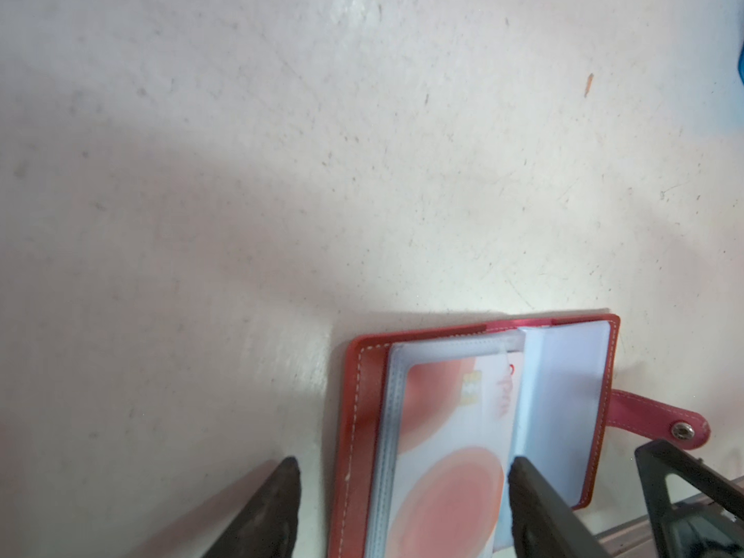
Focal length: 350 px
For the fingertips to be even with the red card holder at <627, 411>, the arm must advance 3.0 inches.
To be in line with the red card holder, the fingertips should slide 4.8 inches right.
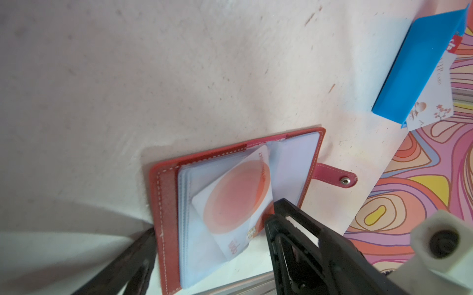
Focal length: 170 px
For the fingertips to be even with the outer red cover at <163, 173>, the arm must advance 0.2 inches.
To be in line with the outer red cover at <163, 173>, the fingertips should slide 1.4 inches left.
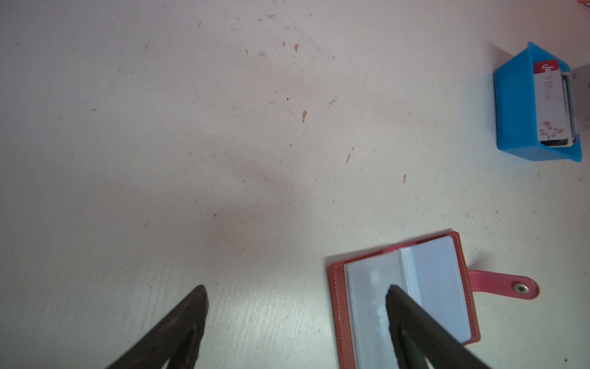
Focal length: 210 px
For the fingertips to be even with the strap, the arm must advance 2.9 inches.
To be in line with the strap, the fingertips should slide 8.4 inches right.
